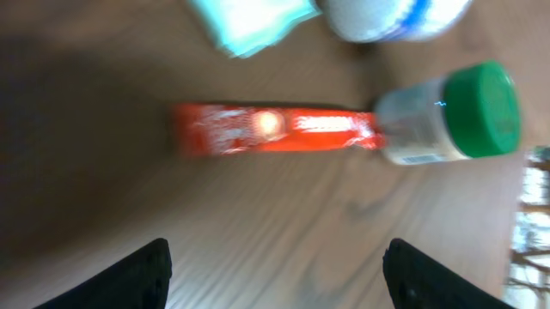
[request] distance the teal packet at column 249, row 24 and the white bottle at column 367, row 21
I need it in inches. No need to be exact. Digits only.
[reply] 4
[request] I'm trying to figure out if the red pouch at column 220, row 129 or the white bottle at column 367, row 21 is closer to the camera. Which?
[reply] red pouch
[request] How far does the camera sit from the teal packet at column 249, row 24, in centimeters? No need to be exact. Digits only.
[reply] 16
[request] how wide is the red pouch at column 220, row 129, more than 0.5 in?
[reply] Yes.
